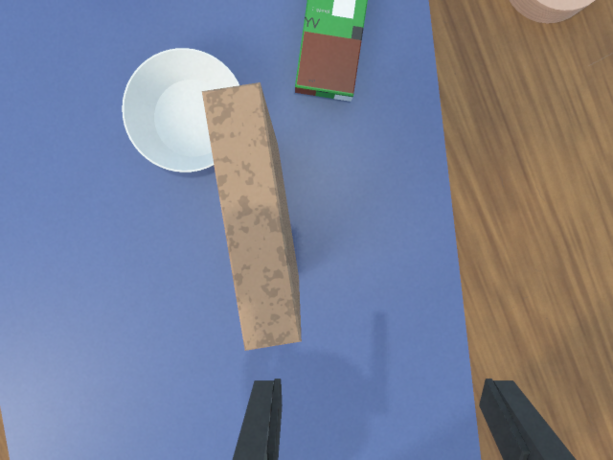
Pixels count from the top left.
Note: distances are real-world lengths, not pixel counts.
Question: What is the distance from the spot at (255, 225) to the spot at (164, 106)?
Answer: 17.6 cm

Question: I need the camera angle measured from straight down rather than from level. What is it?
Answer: 3 deg

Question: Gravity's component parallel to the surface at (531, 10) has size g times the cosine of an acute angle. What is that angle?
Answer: 0 deg

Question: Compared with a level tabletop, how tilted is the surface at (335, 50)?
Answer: 0 deg

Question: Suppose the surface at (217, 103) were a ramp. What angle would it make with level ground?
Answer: 0 deg

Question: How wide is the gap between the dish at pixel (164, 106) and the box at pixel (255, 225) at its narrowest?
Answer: 0.4 cm

